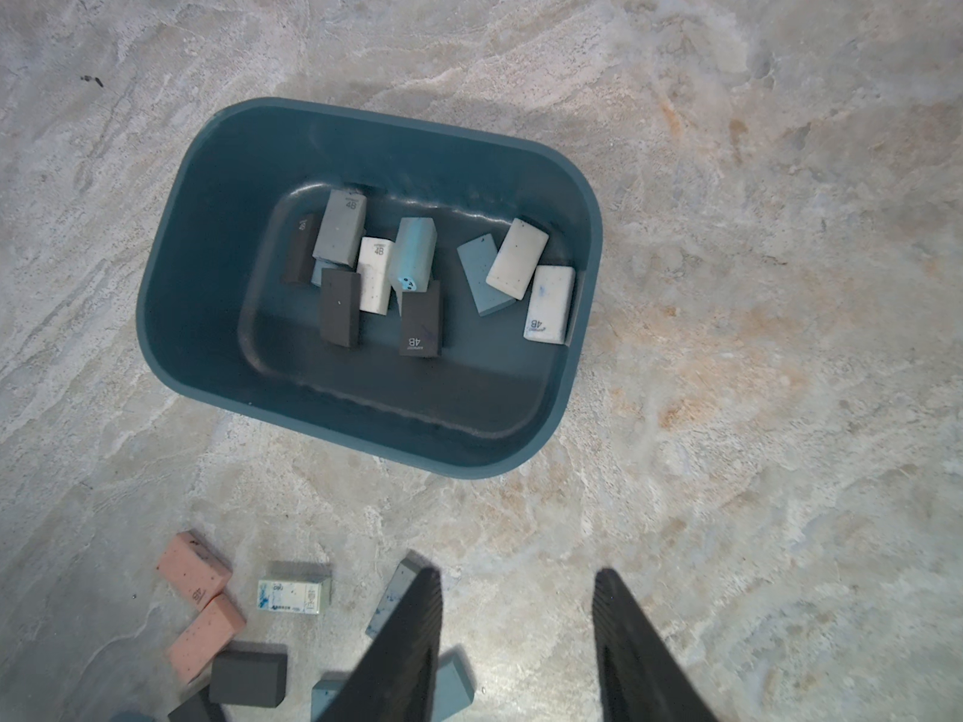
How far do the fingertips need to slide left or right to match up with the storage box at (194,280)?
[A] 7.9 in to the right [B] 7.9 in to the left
[B]
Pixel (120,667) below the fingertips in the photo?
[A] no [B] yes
[B]
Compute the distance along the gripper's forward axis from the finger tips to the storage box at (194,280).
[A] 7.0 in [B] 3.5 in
[A]
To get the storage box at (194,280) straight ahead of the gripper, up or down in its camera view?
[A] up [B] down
[A]
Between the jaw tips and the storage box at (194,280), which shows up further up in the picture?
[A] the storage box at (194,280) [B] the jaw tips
[A]
